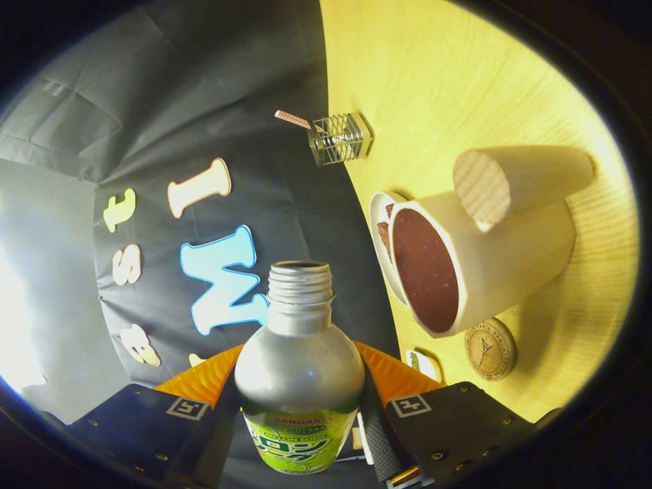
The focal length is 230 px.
Between point column 241, row 220 and the open bottle at column 298, row 372, the lens is nearest to the open bottle at column 298, row 372.
In this photo, of point column 458, row 121 and the cup at column 479, row 261, the one closer to the camera is the cup at column 479, row 261.
Seen from the camera, point column 323, row 351 lies at a depth of 9.4 cm.
